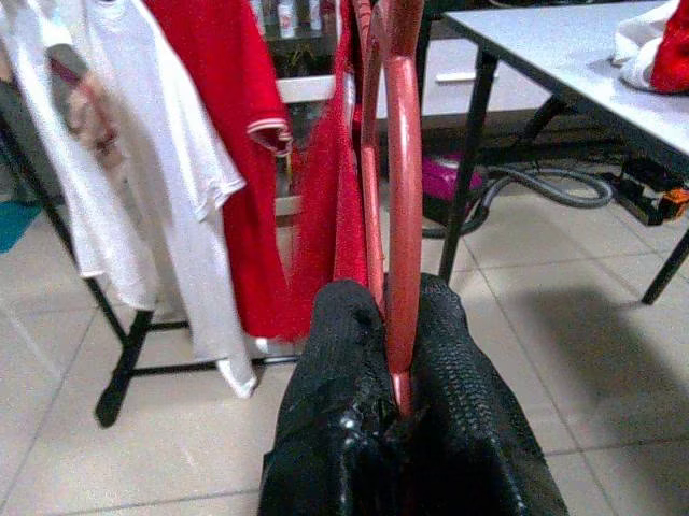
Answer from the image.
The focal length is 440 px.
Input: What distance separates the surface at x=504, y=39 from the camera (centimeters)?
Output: 55.5 centimeters.
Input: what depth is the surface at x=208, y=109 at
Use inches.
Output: 22.1 inches.
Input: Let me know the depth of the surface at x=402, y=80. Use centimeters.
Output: 6.2 centimeters.
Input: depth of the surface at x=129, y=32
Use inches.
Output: 20.3 inches.
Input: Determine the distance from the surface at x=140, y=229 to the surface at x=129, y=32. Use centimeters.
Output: 34.9 centimeters.
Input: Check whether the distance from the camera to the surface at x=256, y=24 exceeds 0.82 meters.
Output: No.
